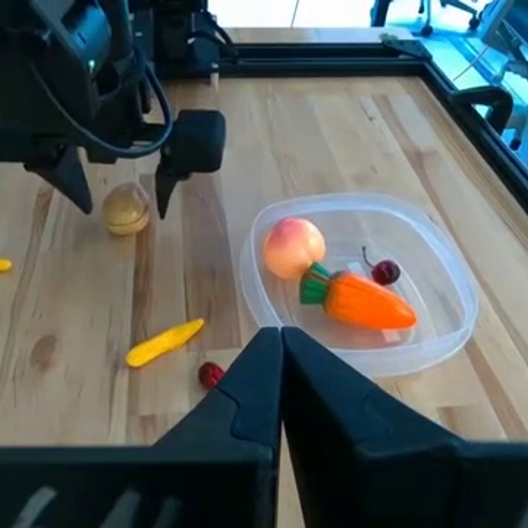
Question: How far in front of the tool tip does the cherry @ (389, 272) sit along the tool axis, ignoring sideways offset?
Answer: Still 28.6 cm.

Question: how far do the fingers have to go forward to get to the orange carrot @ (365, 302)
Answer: Around 23.8 cm forward.

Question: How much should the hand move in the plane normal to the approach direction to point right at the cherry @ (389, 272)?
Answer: The gripper should go 11.9 cm right and 9.2 cm down.

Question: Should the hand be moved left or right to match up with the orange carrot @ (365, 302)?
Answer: Easy: right.

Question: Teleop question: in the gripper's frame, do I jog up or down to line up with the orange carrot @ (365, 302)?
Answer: It's down in the gripper's frame.

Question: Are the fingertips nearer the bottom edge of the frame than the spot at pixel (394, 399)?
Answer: No.

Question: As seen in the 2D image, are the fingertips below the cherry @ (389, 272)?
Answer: Yes.

